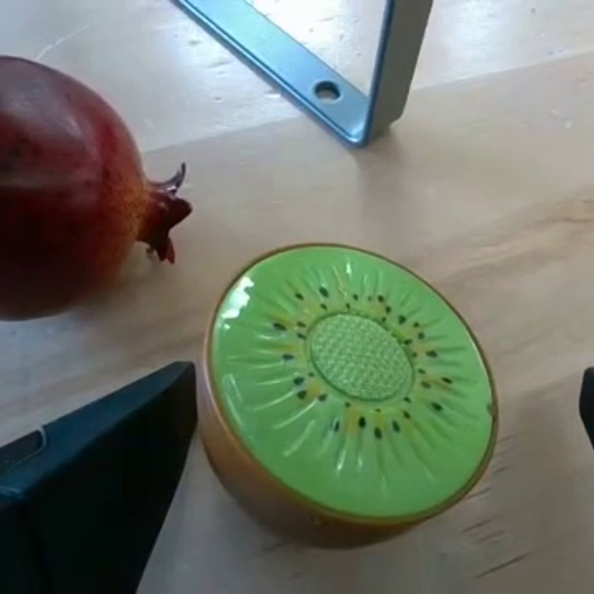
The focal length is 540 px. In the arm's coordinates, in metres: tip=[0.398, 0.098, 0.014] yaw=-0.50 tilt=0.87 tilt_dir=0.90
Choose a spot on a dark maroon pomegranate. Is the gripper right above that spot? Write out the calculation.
Dark maroon pomegranate: pixel (5, 198)
Going straight down, the gripper lands at: (386, 394)
Offset right in the image ~ -0.069 m
Offset up in the image ~ 0.018 m
Image right, in the arm's axes = (cos(yaw), sin(yaw)) = (cos(-0.50), sin(-0.50)) = (0.878, -0.479)
Image up, in the arm's axes = (-sin(yaw), cos(yaw)) = (0.479, 0.878)
Move = offset right * image right + offset up * image up = -0.069 * (0.878, -0.479) + 0.018 * (0.479, 0.878) = (-0.052, 0.049) m
Goal = tip + move = (0.398, 0.098) + (-0.052, 0.049) = (0.346, 0.147) m
Length of the move = sqrt((-0.052)**2 + 0.049**2) = 0.071 m
Lined up (within 0.02 m)? 0.071 >= 0.02, so no
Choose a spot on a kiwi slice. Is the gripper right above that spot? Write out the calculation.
Kiwi slice: pixel (353, 395)
Going straight down, the gripper lands at: (386, 394)
Offset right in the image ~ -0.013 m
Offset up in the image ~ -0.010 m
Image right, in the arm's axes = (cos(yaw), sin(yaw)) = (cos(-0.50), sin(-0.50)) = (0.878, -0.479)
Image up, in the arm's axes = (-sin(yaw), cos(yaw)) = (0.479, 0.878)
Move = offset right * image right + offset up * image up = -0.013 * (0.878, -0.479) + (-0.010) * (0.479, 0.878) = (-0.016, -0.003) m
Goal = tip + move = (0.398, 0.098) + (-0.016, -0.003) = (0.382, 0.095) m
Length of the move = sqrt((-0.016)**2 + (-0.003)**2) = 0.016 m
Lined up (within 0.02 m)? 0.016 < 0.02, so yes
